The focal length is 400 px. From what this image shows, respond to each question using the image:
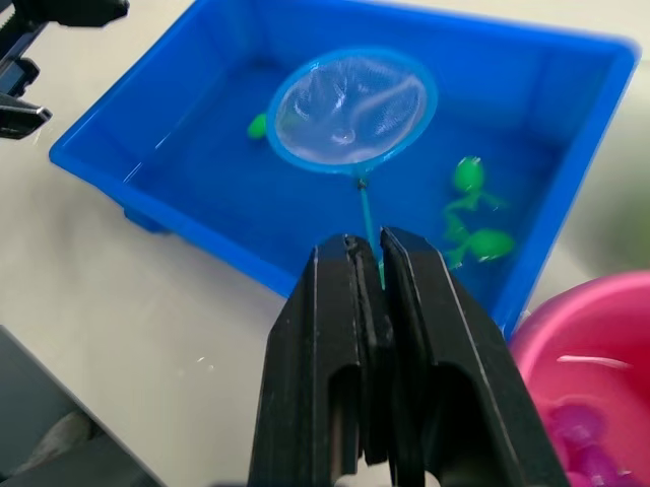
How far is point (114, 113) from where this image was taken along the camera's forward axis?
0.30m

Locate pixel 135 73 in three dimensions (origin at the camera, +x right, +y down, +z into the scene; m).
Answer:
(-0.148, -0.131, 0.307)

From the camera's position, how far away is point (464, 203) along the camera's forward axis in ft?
0.78

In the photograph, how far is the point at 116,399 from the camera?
267mm

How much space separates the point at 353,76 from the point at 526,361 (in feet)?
0.48

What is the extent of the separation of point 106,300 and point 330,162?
229 millimetres

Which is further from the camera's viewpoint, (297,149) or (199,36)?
(199,36)

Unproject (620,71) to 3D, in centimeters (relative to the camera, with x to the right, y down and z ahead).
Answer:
(15.0, -8.6, 19.9)

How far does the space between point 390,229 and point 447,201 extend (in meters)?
0.17

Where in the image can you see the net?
(352, 111)

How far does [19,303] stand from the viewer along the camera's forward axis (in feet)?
1.08

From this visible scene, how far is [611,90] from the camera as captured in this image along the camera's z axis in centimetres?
19.6

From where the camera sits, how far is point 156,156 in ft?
1.12

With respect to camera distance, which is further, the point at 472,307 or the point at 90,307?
the point at 90,307

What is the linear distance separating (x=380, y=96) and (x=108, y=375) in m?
0.26

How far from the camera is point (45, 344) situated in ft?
1.00

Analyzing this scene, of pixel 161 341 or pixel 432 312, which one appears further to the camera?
pixel 161 341

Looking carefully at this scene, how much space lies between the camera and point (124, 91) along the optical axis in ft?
1.00
